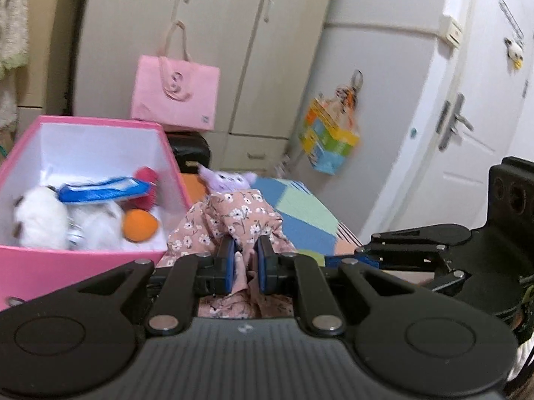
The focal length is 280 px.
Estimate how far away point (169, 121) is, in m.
0.977
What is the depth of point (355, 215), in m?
0.999
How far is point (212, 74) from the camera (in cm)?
102.1
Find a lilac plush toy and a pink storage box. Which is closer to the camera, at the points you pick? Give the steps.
Lilac plush toy: pixel (227, 182), depth: about 47.5 cm
Pink storage box: pixel (53, 260), depth: about 15.8 cm
Comparison: 15.8 < 47.5
Answer: pink storage box
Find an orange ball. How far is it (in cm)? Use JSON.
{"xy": [139, 225], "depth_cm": 32.8}
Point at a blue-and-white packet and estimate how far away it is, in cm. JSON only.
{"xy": [106, 191], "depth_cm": 31.6}
